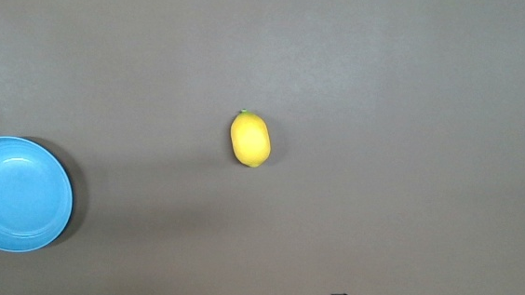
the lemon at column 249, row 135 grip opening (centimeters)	5.9
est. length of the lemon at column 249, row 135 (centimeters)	9.1
